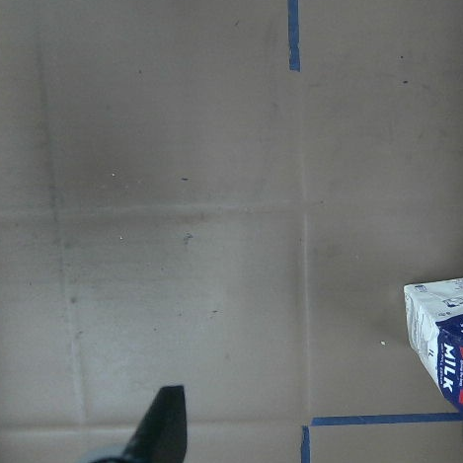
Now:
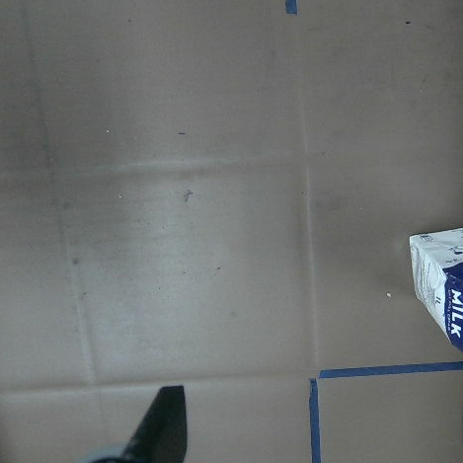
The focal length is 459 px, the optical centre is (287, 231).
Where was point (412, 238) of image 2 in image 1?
[406, 287]
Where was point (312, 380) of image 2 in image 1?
[304, 427]
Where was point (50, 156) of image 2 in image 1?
[55, 196]
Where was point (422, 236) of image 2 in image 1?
[416, 286]
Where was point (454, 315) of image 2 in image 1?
[447, 369]
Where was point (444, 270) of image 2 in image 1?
[437, 323]
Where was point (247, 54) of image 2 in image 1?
[251, 107]
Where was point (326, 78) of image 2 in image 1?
[326, 131]
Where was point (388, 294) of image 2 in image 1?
[382, 342]
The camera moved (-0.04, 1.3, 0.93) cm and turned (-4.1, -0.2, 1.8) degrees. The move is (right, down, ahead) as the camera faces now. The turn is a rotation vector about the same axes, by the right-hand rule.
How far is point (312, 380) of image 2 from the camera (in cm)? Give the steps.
In image 1: (304, 427)
Lens distortion: small
Without the rotation = (304, 427) rotated by (4.1, 0.2, -1.8) degrees = (311, 389)
Parallax in y = 389 - 380 = 9 px, too small to triangulate
Estimated depth ≈ 50.5 cm
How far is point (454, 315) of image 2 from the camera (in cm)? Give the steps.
In image 1: (447, 369)
Lens distortion: small
Without the rotation = (447, 369) rotated by (4.1, 0.2, -1.8) degrees = (450, 329)
Parallax in y = 329 - 315 = 14 px
Pixels from centre = 329 - 231 = 98 px
Depth = (focal length × move down - pixels from centre × move ahead) / parallax = (459 × 1.3 - 98 × 0.93) / 14 = (596.7 - 91.14) / 14 = 505.56 / 14 = 36.1 cm
